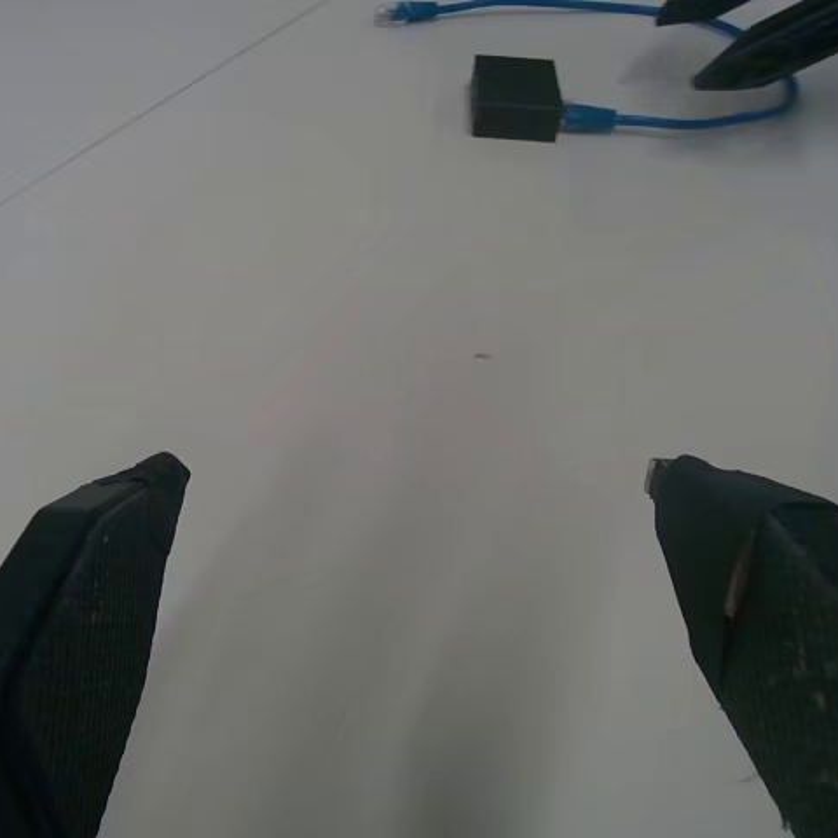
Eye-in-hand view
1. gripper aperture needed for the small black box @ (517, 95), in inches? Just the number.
1.7
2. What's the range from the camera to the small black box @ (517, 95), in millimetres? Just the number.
327
